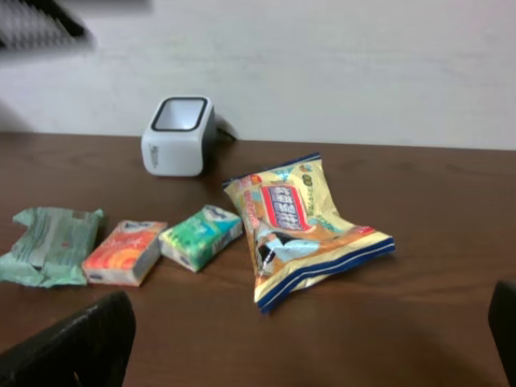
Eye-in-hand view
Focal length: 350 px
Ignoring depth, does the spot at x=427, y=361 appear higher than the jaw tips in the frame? No.
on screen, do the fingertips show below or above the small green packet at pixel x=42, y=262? The fingertips appear below the small green packet at pixel x=42, y=262 in the shot.
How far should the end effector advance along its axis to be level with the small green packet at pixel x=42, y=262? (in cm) I'd say 18.0 cm.
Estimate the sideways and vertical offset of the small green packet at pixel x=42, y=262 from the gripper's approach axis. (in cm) Shift 23.5 cm to the left and 11.4 cm down.
